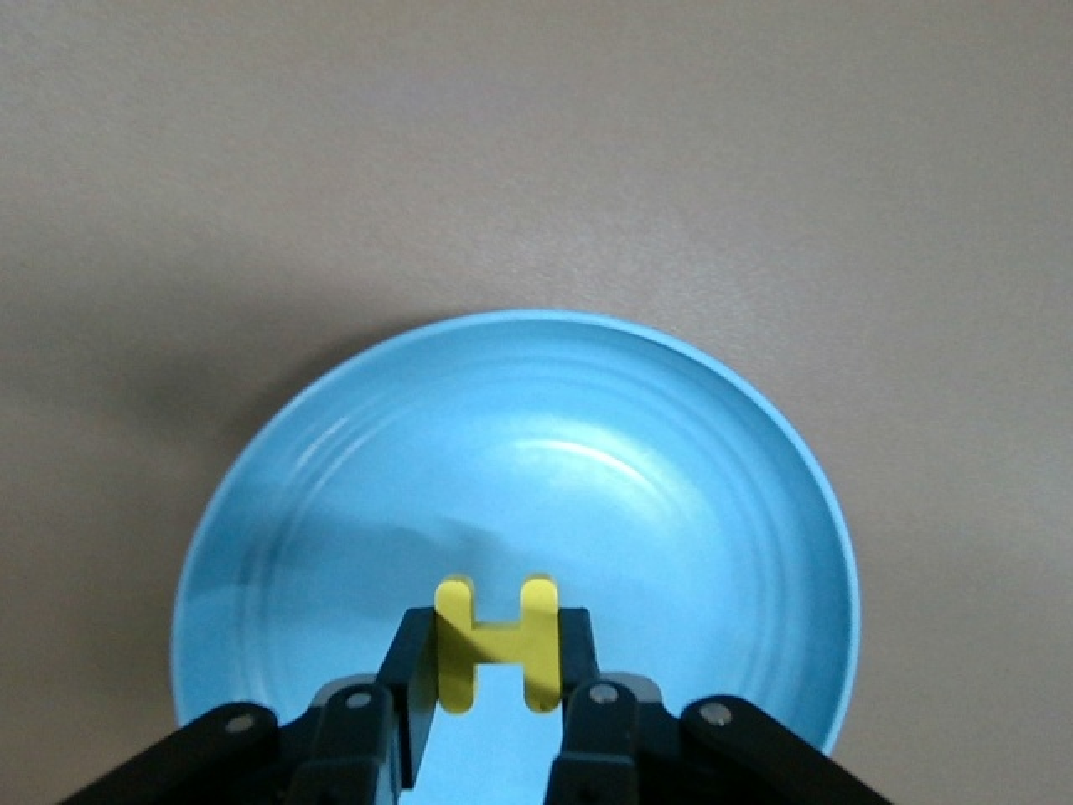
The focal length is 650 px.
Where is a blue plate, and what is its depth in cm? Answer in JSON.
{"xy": [497, 448], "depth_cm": 19.4}
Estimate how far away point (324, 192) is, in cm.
18.5
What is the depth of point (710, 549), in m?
0.206
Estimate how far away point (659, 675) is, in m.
0.209
